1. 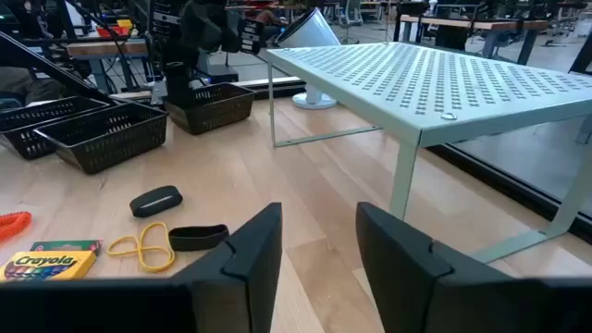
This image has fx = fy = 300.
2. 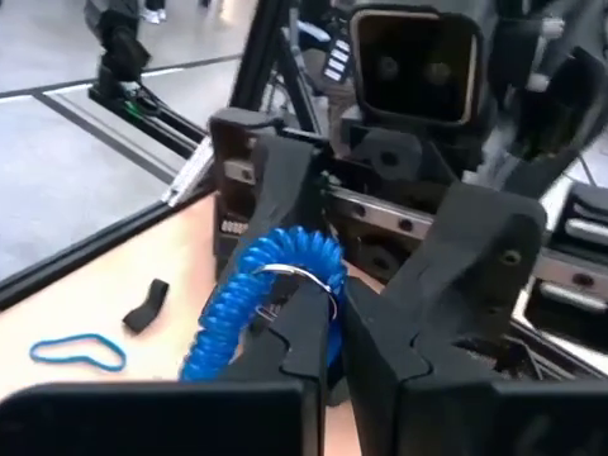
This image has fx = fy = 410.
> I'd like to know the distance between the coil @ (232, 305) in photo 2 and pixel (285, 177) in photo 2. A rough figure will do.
About 3 inches apart.
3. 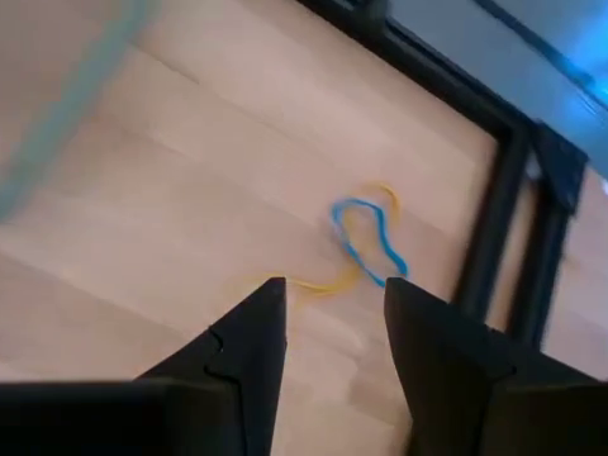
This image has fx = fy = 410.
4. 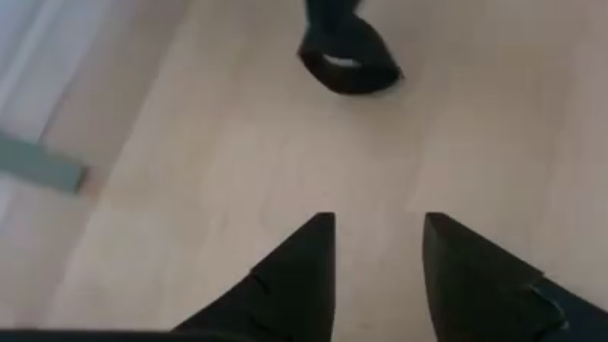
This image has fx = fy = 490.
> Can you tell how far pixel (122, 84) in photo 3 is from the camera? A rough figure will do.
The camera is 10 inches from pixel (122, 84) in photo 3.
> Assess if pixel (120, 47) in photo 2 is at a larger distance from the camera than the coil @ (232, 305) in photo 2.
yes
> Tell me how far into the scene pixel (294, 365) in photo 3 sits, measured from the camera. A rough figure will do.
Approximately 10 inches.
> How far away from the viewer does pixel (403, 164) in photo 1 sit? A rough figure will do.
I'd estimate 8 inches.
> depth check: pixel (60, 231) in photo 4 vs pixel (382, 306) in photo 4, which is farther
Pixel (60, 231) in photo 4.
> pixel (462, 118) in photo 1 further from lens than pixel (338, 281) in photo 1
no
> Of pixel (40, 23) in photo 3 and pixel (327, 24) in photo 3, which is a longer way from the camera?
Pixel (327, 24) in photo 3 sits farther back.
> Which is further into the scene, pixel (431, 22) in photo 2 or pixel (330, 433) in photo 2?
Pixel (330, 433) in photo 2 sits farther back.
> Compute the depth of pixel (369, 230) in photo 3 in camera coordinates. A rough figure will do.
Close to 11 inches.
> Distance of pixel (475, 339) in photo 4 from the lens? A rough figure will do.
Approximately 3 inches.
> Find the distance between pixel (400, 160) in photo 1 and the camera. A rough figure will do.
8 inches.
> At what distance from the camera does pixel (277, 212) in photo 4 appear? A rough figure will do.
Somewhere near 9 inches.
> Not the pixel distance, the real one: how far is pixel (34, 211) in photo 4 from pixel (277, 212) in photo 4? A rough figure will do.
approx 5 inches
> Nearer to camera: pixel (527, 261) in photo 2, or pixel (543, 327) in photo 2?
Going with pixel (527, 261) in photo 2.
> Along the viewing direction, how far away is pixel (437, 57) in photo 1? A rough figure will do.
I'd estimate 15 inches.
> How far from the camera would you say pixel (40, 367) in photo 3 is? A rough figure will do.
About 8 inches from the camera.
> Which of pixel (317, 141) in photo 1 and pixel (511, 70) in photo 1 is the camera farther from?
Pixel (317, 141) in photo 1.
